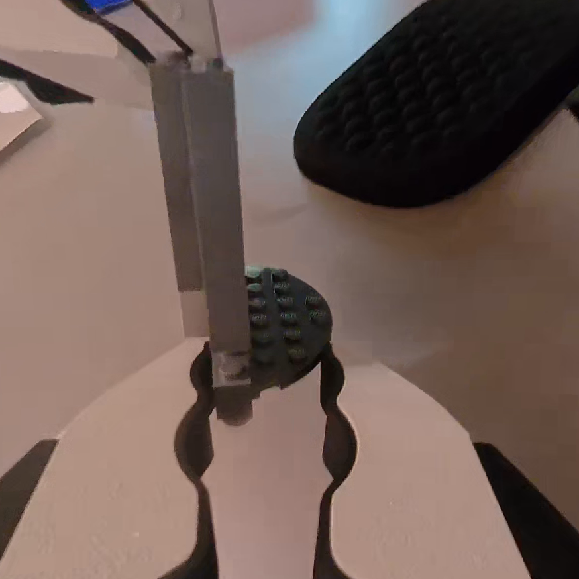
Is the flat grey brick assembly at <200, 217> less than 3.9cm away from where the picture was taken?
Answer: No
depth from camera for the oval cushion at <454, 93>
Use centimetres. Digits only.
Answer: 31.1
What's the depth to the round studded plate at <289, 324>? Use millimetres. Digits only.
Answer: 132
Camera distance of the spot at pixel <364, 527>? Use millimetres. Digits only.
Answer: 72
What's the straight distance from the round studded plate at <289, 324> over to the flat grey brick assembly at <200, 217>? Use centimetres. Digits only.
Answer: 4.7
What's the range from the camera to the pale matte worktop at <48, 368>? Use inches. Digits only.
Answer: 11.7
